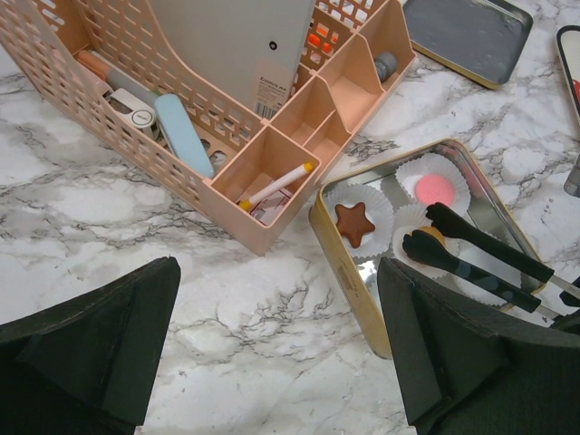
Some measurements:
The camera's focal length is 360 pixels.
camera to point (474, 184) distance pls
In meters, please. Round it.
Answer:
~0.39 m.
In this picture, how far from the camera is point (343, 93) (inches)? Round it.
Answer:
~17 in.
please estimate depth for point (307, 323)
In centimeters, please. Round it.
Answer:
~35 cm.
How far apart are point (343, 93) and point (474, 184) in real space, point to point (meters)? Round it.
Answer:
~0.18 m.
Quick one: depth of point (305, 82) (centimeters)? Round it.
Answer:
~35 cm.
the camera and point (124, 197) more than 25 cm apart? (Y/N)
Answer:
Y.
